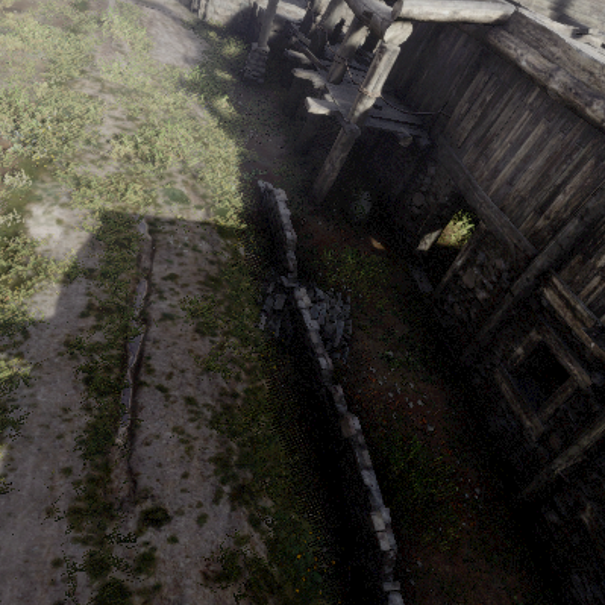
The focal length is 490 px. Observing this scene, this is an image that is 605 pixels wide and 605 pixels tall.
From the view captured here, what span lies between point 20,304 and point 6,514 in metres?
3.13

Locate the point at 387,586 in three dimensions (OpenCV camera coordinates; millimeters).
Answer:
(987, 3320, 6204)

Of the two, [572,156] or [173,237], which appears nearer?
[572,156]

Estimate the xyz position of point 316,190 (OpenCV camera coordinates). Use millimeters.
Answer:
(325, -2894, 12133)

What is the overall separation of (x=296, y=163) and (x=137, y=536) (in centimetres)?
1030

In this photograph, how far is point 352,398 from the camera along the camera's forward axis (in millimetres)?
8722

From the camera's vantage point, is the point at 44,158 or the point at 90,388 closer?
the point at 90,388

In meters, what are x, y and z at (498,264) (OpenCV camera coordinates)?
(3.64, -0.75, 9.22)

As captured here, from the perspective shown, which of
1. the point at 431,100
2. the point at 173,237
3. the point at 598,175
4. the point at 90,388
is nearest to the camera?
the point at 90,388

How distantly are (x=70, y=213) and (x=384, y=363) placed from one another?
672 centimetres

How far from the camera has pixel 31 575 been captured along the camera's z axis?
5.40 m

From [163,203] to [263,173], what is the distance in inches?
127

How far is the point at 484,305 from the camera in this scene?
9.47 m

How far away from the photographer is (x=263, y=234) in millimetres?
10872

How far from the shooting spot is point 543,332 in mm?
8142

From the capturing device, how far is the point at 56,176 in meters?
9.69

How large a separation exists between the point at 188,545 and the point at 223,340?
3.18m

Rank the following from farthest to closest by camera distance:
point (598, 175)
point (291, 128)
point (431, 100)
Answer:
point (291, 128) > point (431, 100) > point (598, 175)

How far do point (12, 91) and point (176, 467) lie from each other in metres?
9.19

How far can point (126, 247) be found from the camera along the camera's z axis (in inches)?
357

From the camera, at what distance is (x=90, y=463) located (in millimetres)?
6365

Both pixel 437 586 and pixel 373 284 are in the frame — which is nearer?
pixel 437 586

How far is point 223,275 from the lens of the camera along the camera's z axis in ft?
31.0
